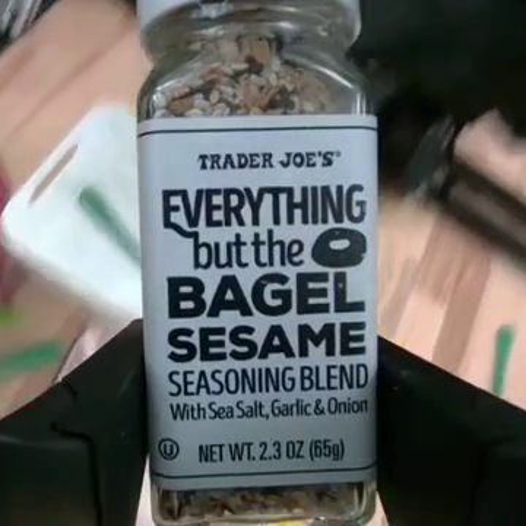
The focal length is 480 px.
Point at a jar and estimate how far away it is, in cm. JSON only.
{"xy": [257, 177], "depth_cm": 7.8}
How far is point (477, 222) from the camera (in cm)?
52.3
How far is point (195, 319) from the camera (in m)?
0.079
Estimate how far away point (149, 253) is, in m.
0.079
